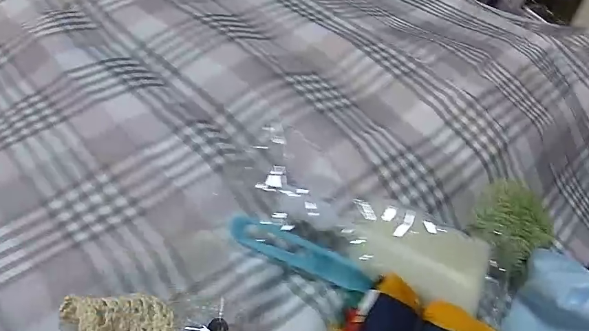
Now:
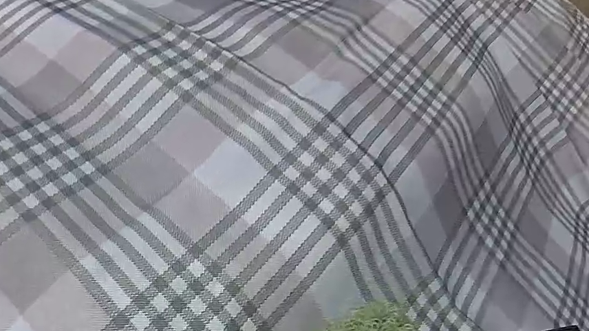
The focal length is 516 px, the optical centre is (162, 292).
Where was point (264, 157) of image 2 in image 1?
[442, 115]
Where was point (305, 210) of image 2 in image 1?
[465, 145]
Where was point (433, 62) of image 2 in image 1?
[535, 87]
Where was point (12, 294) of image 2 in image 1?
[314, 147]
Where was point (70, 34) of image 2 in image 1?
[323, 34]
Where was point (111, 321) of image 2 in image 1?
[369, 170]
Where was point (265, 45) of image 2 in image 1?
[436, 61]
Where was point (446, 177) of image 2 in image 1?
[544, 153]
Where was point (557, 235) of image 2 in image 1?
out of view
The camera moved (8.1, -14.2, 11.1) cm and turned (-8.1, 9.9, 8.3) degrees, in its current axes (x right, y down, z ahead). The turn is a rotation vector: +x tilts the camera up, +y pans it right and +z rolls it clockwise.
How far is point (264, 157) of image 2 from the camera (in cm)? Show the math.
Match in image 1: (442, 115)
Lens distortion: too large to triangulate
Depth: about 21.7 cm
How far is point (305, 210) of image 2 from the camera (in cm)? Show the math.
Match in image 1: (465, 145)
Lens distortion: too large to triangulate
Depth: about 21.3 cm
